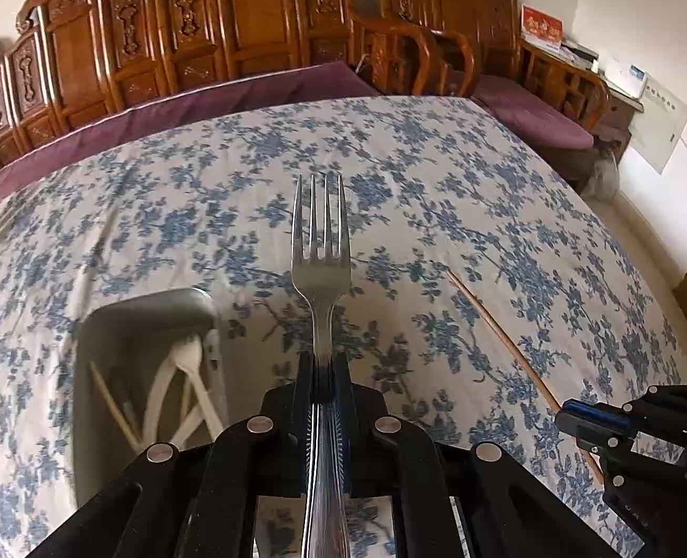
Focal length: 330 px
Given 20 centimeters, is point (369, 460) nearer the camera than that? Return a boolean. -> True
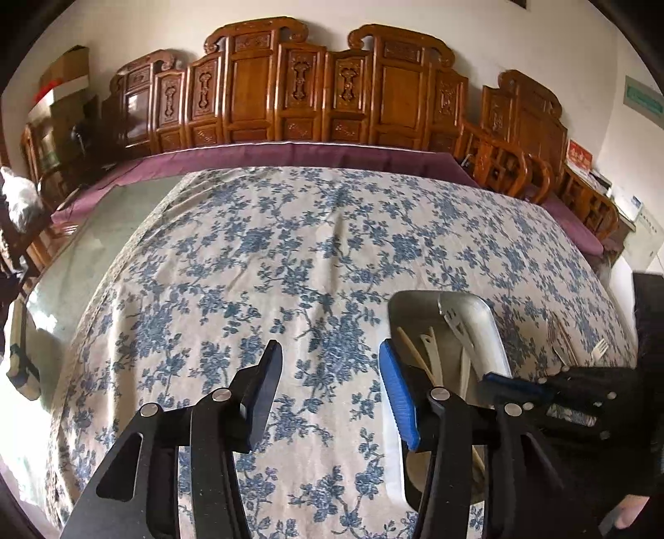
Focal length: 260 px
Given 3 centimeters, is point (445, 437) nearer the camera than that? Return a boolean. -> False
